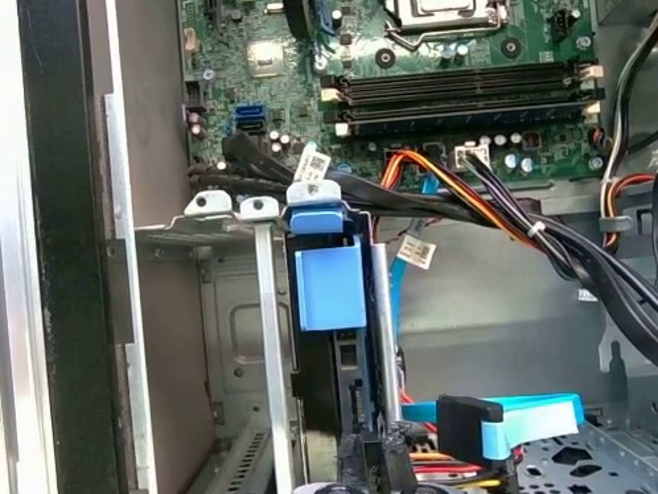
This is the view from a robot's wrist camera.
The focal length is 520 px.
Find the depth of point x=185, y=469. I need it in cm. approximately 24.4 cm
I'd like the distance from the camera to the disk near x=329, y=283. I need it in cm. approximately 16.8 cm
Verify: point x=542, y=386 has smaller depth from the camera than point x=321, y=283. no
